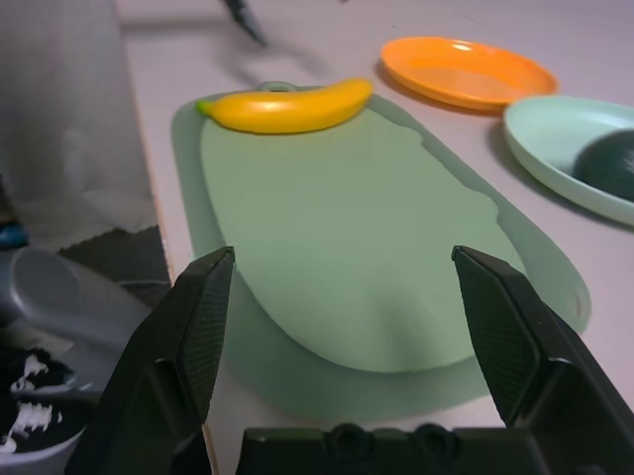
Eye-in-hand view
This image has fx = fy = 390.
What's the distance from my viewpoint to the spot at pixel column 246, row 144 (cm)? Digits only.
30.8

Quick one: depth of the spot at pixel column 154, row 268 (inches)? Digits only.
54.5

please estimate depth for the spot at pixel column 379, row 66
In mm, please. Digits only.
460

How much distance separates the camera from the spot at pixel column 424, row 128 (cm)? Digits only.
35.6

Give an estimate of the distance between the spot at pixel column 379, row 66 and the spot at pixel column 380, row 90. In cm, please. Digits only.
7.0

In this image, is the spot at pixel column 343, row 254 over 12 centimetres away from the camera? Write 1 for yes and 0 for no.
1

